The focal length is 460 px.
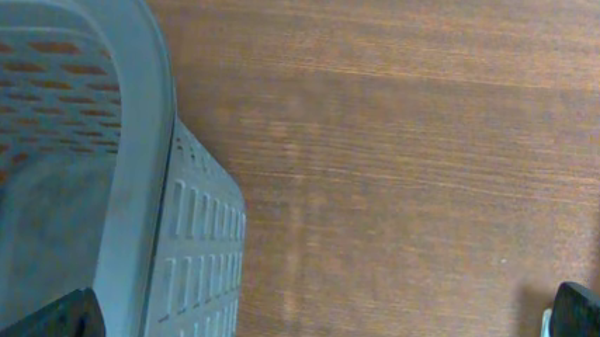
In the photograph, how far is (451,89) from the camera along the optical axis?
16.80 inches

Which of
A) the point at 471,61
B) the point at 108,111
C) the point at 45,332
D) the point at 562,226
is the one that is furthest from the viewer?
the point at 471,61

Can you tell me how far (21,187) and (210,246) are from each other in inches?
10.25

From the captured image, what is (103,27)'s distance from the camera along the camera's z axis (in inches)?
6.52

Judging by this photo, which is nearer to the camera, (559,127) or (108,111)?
(108,111)

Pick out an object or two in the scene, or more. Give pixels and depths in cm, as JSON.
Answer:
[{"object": "grey basket", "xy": [146, 107], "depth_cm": 15.8}]

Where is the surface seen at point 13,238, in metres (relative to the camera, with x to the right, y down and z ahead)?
(-0.269, 0.065, 0.448)

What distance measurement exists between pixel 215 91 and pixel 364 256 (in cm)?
22.0

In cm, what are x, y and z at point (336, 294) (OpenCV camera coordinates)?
(3.3, 11.2, 41.0)

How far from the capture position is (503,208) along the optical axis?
0.40 metres

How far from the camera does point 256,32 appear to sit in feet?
1.55

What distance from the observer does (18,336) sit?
0.08 m

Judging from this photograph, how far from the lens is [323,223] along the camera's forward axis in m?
0.42

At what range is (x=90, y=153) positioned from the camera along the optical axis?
44.6cm

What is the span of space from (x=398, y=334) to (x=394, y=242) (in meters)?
0.08

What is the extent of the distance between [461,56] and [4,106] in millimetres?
384

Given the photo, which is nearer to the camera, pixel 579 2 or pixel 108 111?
pixel 108 111

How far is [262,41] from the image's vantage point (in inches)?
18.47
